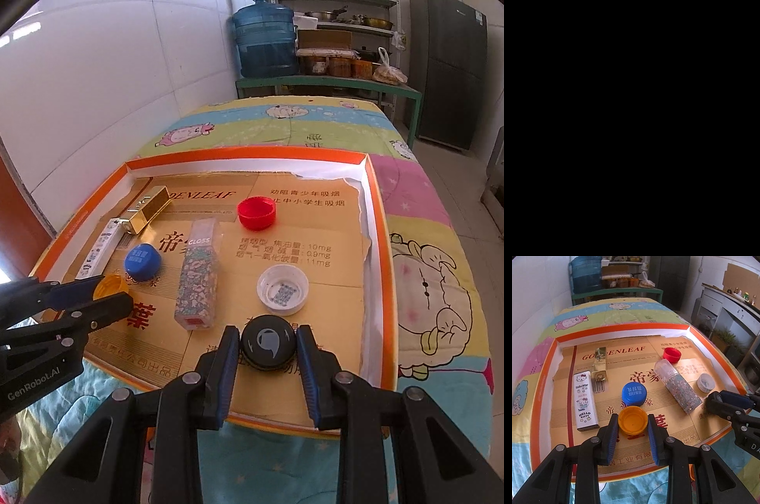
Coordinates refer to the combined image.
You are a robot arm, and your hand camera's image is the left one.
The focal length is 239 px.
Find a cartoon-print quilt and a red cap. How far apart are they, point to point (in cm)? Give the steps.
Cartoon-print quilt: at (427, 279), depth: about 14.7 cm
Red cap: at (257, 212), depth: about 18.6 cm
Gap in the image plane: about 13.6 cm
Depth gap = 18.6 - 14.7 = 3.9 cm
Straight-line distance = sqrt(gap in the image plane^2 + depth gap^2) = sqrt(13.6^2 + 3.9^2) = 14.1 cm
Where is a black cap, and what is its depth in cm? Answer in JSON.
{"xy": [268, 345], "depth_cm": 11.6}
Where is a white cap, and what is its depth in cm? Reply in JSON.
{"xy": [282, 289], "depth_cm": 14.1}
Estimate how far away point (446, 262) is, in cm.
15.3
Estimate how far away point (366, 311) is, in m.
0.136
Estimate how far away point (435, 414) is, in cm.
5.1
